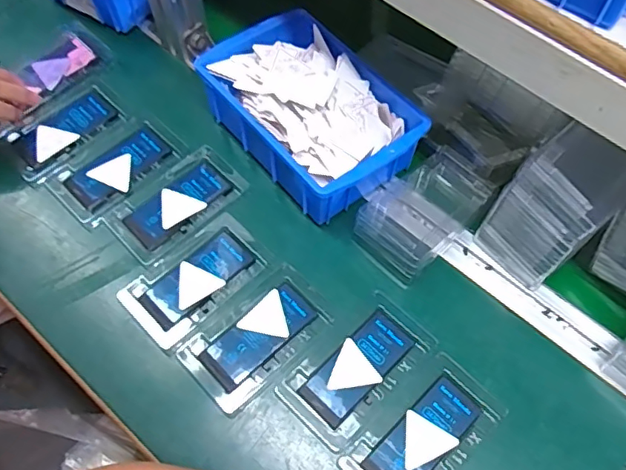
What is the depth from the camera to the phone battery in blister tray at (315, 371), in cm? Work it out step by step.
Edge pixels: (403, 323), (306, 427)
Physical size across the line of sight ≈ 11.8 cm
Apparent size = √((403 - 306)² + (427 - 323)²) = 142 px
Focal length ≈ 540 px
Distance = focal length · physical size / apparent size = 540 · 11.8 / 142 = 44.9 cm
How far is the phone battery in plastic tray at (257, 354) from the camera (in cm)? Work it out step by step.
Edge pixels: (200, 385), (305, 295)
Physical size across the line of sight ≈ 11.9 cm
Apparent size = √((305 - 200)² + (385 - 295)²) = 138 px
Distance = focal length · physical size / apparent size = 540 · 11.9 / 138 = 46.6 cm
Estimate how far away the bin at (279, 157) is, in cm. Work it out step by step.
Edge pixels: (238, 32), (382, 184)
Physical size across the line of sight ≈ 20.4 cm
Apparent size = √((382 - 238)² + (184 - 32)²) = 209 px
Distance = focal length · physical size / apparent size = 540 · 20.4 / 209 = 52.7 cm
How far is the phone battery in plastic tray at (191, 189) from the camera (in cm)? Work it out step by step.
Edge pixels: (128, 245), (222, 172)
Physical size across the line of sight ≈ 11.4 cm
Apparent size = √((222 - 128)² + (245 - 172)²) = 119 px
Distance = focal length · physical size / apparent size = 540 · 11.4 / 119 = 51.7 cm
